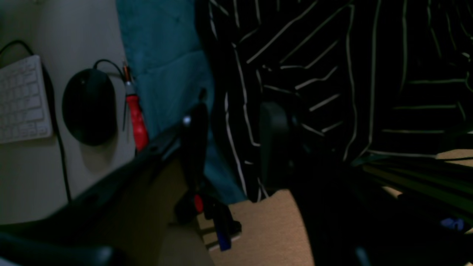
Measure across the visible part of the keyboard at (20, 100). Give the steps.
Actual size ≈ 12.0 cm
Edge pixels: (15, 62), (26, 140)
Size in pixels = sqrt((26 - 15)^2 + (140 - 62)^2) = 79 px
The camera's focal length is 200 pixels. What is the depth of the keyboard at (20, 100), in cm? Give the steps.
Distance = focal length * actual size / size in pixels = 200 * 12.0 / 79 = 30.4 cm
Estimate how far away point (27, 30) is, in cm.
31.7
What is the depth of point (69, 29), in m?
0.303
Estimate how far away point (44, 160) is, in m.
0.313
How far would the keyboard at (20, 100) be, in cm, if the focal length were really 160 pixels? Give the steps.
Distance = focal length * actual size / size in pixels = 160 * 12.0 / 79 = 24.3 cm
